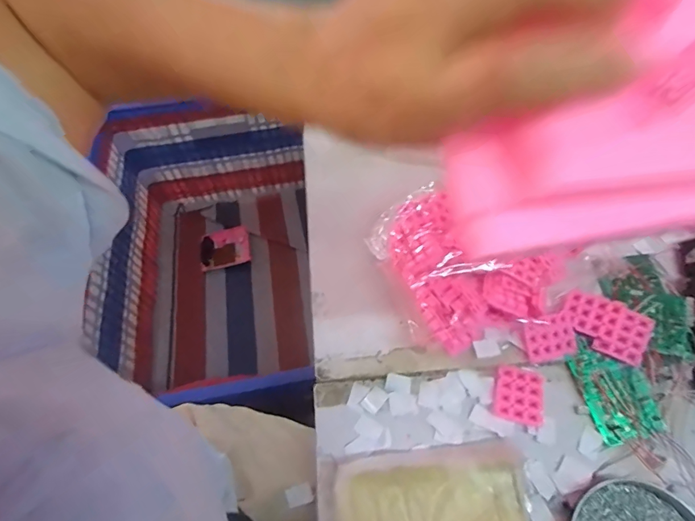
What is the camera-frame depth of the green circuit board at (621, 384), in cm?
45.8
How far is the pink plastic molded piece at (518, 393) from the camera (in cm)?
45.9
